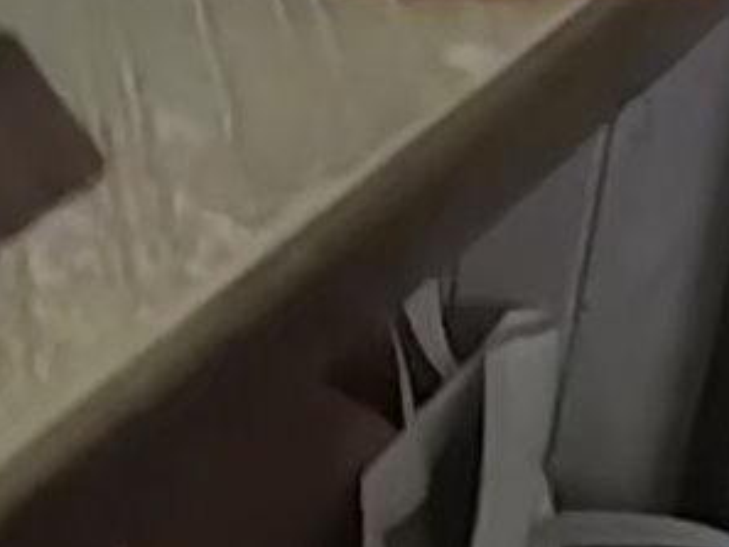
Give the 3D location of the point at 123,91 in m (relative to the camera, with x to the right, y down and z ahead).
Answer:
(-0.055, -0.042, 0.400)

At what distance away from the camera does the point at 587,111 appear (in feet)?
1.658

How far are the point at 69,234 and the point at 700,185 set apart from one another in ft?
1.955

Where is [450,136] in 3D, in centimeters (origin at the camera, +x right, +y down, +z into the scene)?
(2.0, -3.3, 41.4)

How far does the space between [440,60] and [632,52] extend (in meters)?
0.089

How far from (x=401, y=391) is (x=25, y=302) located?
46.4cm

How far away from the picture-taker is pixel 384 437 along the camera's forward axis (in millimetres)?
776

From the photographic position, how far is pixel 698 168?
0.888 meters

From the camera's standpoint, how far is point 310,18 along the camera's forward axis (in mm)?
439

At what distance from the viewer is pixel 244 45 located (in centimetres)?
42.8

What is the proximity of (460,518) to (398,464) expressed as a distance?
72 millimetres

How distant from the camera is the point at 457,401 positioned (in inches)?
32.96

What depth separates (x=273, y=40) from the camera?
0.429 meters

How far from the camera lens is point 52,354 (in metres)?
0.325

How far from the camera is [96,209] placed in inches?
14.24

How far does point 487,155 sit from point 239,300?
11.4 cm

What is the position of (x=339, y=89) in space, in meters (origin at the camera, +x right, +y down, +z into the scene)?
(-0.006, -0.043, 0.409)
